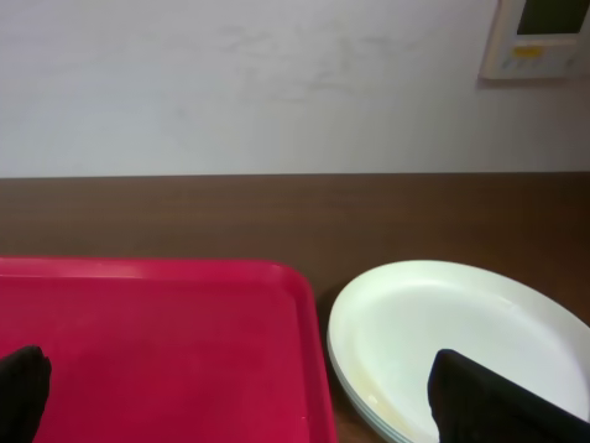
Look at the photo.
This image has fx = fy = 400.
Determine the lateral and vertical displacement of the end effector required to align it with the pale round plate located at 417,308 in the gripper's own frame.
Right 15.2 cm, down 13.7 cm.
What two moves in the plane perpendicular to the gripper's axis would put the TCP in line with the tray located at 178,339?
Left 4.8 cm, down 15.2 cm.
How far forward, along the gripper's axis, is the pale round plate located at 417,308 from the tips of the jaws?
20.7 cm.
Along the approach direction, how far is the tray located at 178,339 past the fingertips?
18.4 cm.
